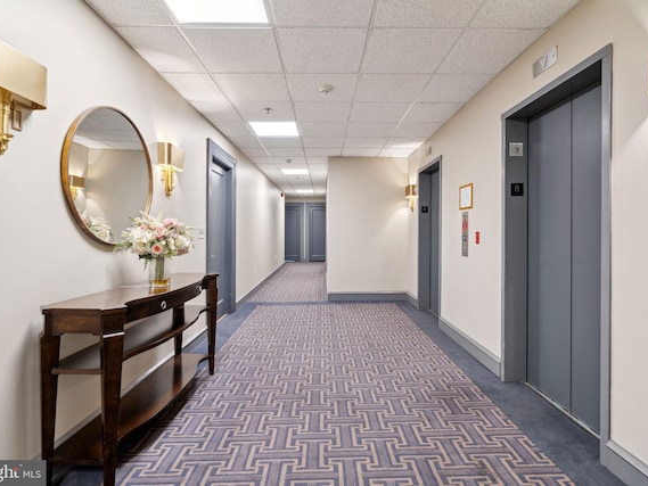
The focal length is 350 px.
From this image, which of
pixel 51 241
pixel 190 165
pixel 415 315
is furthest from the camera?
pixel 415 315

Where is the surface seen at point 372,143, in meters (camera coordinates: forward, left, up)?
(5.04, -0.71, 1.42)

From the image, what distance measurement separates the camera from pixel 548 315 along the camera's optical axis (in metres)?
2.51

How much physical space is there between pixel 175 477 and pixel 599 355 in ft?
7.81

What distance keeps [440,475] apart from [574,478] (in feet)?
2.09

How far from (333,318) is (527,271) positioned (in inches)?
108

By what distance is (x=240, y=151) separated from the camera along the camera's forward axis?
18.3ft

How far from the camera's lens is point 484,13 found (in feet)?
6.65

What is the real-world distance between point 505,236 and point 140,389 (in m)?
2.86

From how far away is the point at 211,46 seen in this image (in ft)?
7.91

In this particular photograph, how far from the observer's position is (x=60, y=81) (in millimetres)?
1826

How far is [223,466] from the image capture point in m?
1.81

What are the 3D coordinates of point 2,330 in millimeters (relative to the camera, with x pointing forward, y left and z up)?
(1489, 1332, -364)

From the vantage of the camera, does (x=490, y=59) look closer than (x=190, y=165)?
Yes

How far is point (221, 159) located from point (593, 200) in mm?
3852

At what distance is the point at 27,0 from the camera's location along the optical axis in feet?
5.26

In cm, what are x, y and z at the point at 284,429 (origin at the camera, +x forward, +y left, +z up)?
(214, 24, -113)

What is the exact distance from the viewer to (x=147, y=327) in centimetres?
237

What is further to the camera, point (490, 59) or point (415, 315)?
point (415, 315)

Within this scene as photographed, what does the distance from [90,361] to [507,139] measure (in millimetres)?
3094

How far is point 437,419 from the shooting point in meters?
2.22

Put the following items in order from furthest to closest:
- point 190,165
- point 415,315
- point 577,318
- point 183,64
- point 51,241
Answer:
point 415,315
point 190,165
point 183,64
point 577,318
point 51,241
